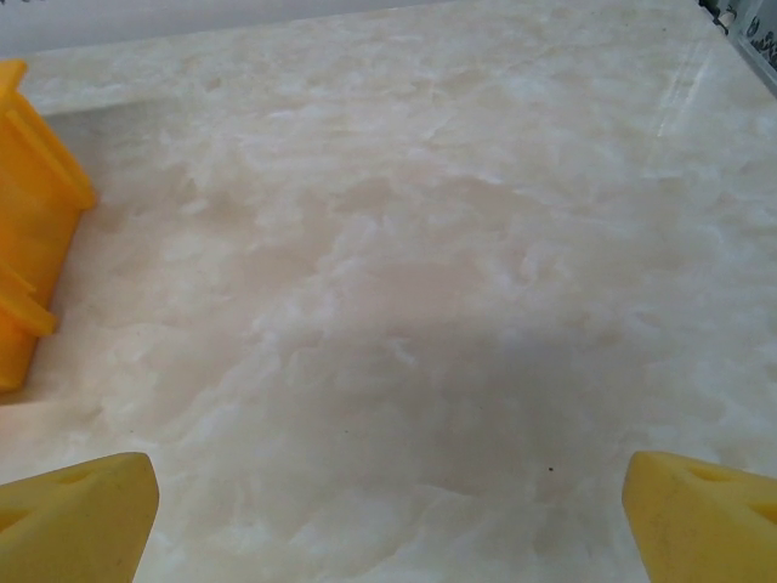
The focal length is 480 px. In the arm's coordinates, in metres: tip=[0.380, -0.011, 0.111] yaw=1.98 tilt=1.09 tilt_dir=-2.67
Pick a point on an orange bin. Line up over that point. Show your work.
Orange bin: at (44, 185)
Where the gripper would land: (421, 553)
Error right in the picture ≈ -0.195 m
Error up in the picture ≈ 0.175 m
Picture right, in the arm's axes = (cos(yaw), sin(yaw)) = (cos(1.98), sin(1.98)) = (-0.398, 0.917)
Picture up, in the arm's axes = (-sin(yaw), cos(yaw)) = (-0.917, -0.398)
Move = error right × picture right + error up × picture up = -0.195 × (-0.398, 0.917) + 0.175 × (-0.917, -0.398) = (-0.083, -0.248) m
Target = tip + move = (0.380, -0.011) + (-0.083, -0.248) = (0.297, -0.259) m
Length of the move = √((-0.083)² + (-0.248)²) = 0.262 m
Lined up already (within 0.02 m)? 0.262 ≥ 0.02, so no
